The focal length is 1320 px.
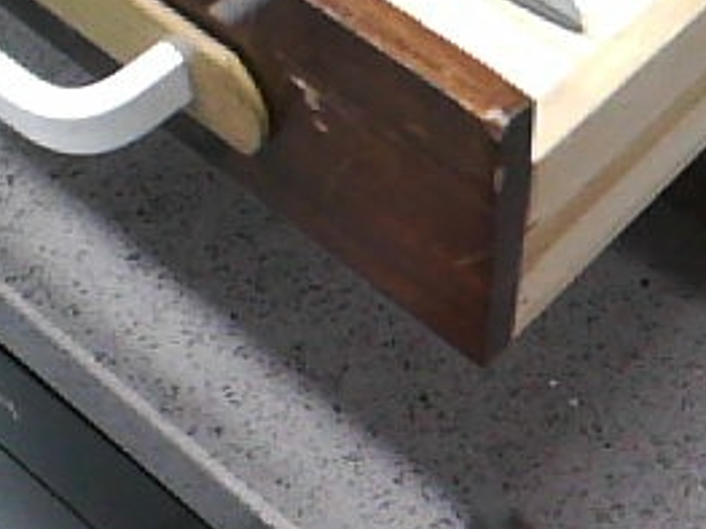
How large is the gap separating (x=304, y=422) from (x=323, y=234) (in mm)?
118

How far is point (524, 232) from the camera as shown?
0.244 m

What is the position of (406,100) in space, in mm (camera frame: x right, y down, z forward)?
(9, -28, 225)

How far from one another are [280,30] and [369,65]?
0.024 metres

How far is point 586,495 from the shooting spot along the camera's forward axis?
372mm

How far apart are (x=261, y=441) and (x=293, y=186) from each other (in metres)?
0.125

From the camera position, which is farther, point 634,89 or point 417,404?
point 417,404

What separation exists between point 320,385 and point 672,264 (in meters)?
0.122

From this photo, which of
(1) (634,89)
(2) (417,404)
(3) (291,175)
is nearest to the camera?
(1) (634,89)

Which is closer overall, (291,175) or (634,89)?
(634,89)

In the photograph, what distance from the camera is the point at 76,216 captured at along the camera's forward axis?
0.431 meters

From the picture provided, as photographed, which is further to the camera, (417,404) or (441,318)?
(417,404)

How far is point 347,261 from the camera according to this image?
0.279 metres

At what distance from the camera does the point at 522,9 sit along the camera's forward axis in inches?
12.83

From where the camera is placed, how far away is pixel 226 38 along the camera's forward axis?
26.1cm

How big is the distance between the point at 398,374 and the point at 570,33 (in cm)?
12.4

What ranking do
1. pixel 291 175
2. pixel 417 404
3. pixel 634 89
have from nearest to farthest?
pixel 634 89, pixel 291 175, pixel 417 404

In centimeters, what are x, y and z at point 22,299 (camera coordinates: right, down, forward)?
(-10.0, 1.1, 41.3)

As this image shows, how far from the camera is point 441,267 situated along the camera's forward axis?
25.1 cm

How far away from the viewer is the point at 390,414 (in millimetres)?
387

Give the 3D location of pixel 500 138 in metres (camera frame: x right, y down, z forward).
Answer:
(0.024, -0.020, 0.213)

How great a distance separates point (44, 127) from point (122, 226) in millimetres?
157

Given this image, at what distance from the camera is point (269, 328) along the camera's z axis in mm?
405
